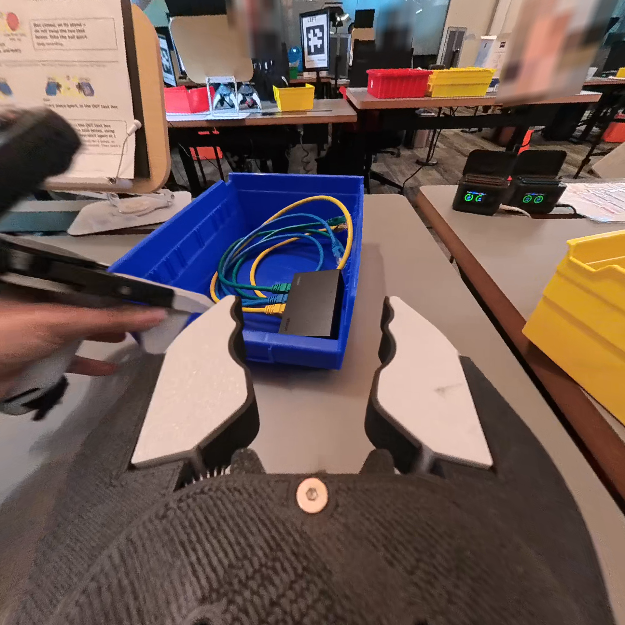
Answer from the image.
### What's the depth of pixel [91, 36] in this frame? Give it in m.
0.363 m

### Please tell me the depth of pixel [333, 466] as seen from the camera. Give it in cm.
20.4 cm

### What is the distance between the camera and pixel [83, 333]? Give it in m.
0.175 m

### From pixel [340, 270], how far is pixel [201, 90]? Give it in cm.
188.3 cm

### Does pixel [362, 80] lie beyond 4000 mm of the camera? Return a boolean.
False

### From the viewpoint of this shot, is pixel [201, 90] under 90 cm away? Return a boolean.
False

